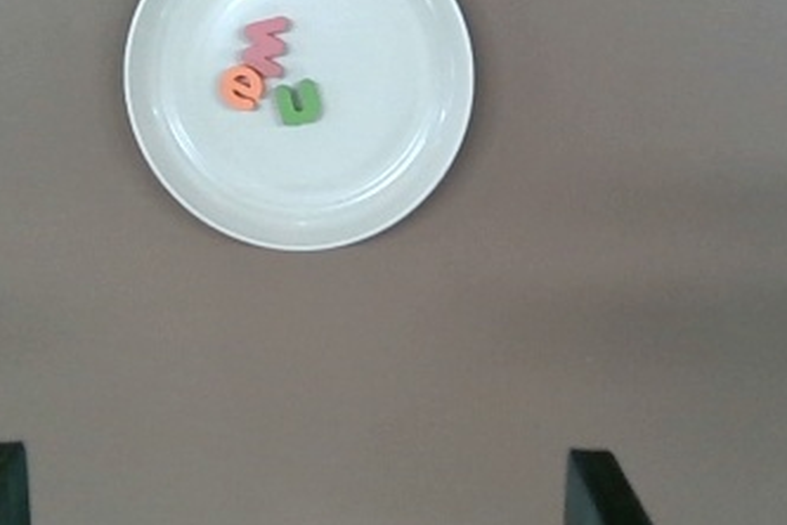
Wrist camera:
- how far is the beige plate at (384,157) off the gripper centerline, left or right?
- Around 1.0 inches right.
- Seen from my wrist camera, is the beige plate at (384,157) above or below my line, and how far?
- Jog 0.1 inches up.
- How far is the beige plate at (384,157) from me, looking through this camera?
- Maybe 21.5 inches.
